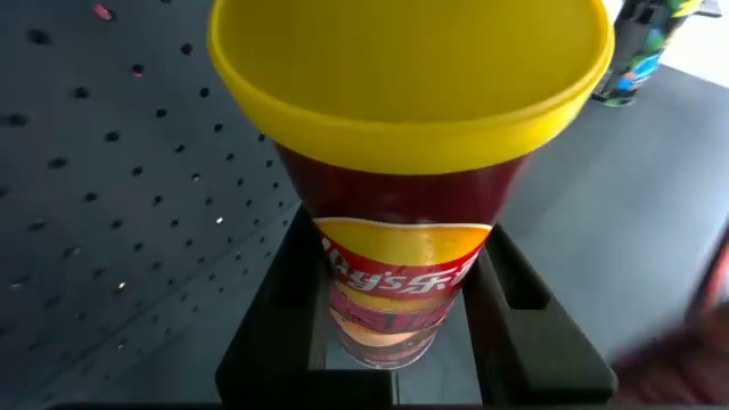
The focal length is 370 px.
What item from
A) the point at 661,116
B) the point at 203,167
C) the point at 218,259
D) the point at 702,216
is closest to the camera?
the point at 203,167

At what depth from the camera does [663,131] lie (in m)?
0.431

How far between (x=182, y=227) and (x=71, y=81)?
10.8 cm

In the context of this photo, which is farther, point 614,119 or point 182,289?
point 614,119

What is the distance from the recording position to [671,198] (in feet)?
1.199

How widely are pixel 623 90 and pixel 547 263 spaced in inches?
10.74

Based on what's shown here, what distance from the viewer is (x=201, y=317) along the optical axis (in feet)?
0.996

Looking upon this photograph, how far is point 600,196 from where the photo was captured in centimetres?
37.1

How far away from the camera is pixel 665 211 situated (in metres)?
0.357

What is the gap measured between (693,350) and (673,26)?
1.101ft

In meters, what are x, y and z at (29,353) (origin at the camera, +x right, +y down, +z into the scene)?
(-0.193, 0.082, 0.214)

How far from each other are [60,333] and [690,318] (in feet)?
1.450

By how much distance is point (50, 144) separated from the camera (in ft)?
0.549

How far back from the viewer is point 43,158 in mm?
168

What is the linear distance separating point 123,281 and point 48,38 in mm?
145

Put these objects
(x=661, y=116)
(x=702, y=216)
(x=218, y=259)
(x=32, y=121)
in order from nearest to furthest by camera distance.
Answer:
(x=32, y=121) → (x=218, y=259) → (x=702, y=216) → (x=661, y=116)

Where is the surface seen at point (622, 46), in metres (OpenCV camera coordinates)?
(0.293, -0.187, 0.417)

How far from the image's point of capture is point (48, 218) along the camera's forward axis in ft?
0.600

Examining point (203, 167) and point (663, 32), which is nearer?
point (203, 167)

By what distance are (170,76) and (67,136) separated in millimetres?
54

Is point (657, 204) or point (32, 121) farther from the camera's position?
point (657, 204)

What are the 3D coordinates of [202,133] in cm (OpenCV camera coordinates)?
(-9.5, -4.6, 21.9)

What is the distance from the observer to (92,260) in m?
0.212
